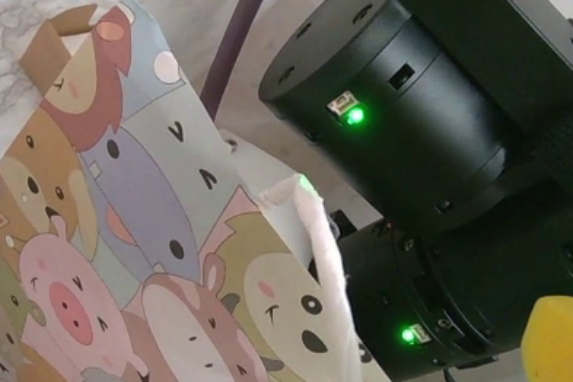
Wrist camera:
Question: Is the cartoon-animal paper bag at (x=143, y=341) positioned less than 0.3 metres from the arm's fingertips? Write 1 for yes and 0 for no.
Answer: 1

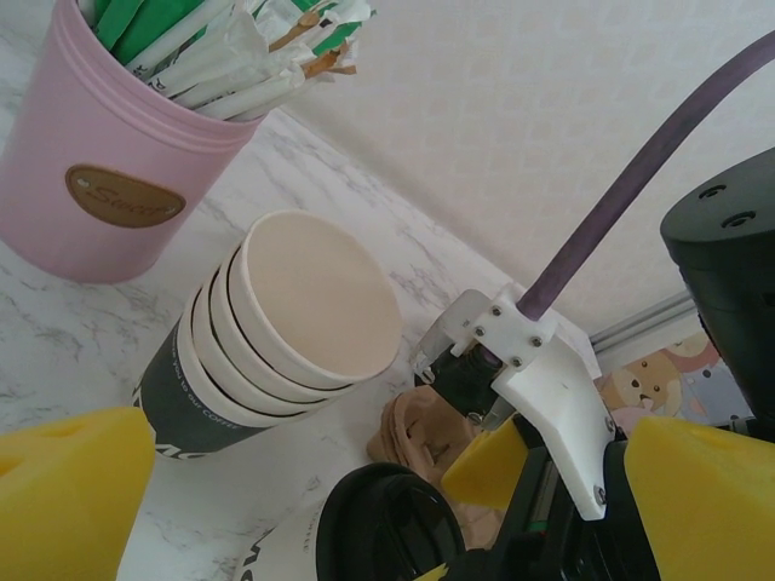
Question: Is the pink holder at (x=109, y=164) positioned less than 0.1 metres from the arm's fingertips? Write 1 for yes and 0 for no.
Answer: 0

